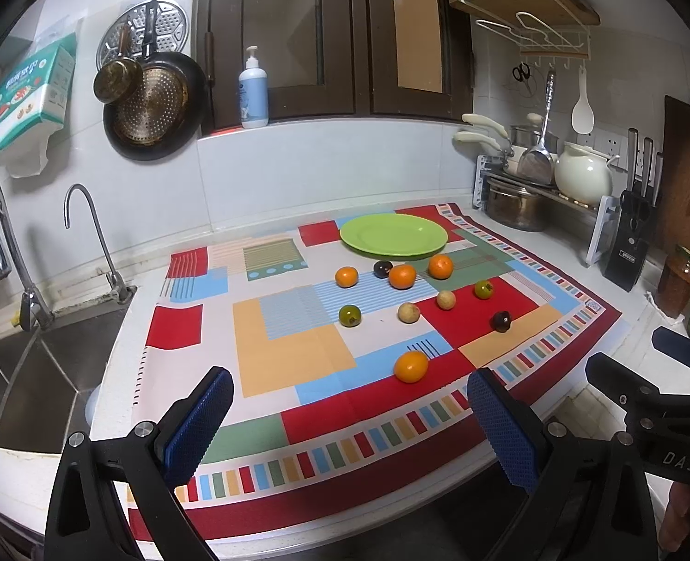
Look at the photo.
<question>How far is the spot at pixel [277, 396] beyond the spot at pixel [362, 481] as seen from the camera?</question>
<answer>About 7.9 centimetres.</answer>
<question>Say the depth of the spot at pixel [353, 447].</question>
<answer>About 21.6 centimetres.</answer>
<question>Checking: how far is the spot at pixel [192, 360] from my camera right now?</question>
<answer>About 30.5 centimetres.</answer>
<question>Which is further off, the spot at pixel [155, 208] or the spot at pixel [490, 313]?</question>
<answer>The spot at pixel [155, 208].</answer>
<question>Check: the spot at pixel [221, 248] nearer than 20 centimetres to camera? Return a boolean.</question>
<answer>False</answer>
<question>Report the point-to-point distance between the spot at pixel [362, 481] and the spot at pixel [155, 208].</question>
<answer>About 60.6 centimetres.</answer>
<question>What is the direct line distance between the spot at pixel [221, 248] and the spot at pixel [353, 447]?</question>
<answer>About 48.4 centimetres.</answer>
